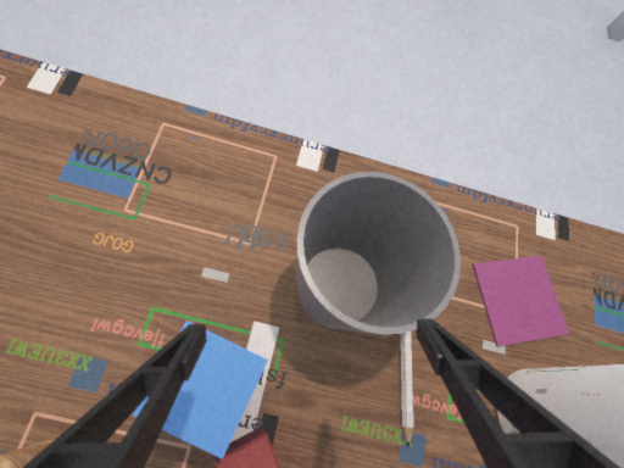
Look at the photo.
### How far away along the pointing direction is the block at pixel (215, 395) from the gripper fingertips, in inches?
Estimated 2 in.

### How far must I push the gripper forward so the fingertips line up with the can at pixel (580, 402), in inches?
2 in.

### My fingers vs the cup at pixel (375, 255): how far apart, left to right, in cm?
For the cup at pixel (375, 255): 4 cm right.

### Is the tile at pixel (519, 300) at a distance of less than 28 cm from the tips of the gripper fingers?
Yes

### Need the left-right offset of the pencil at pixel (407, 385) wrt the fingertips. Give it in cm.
From here, 6 cm right.

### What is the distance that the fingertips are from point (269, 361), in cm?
13 cm.

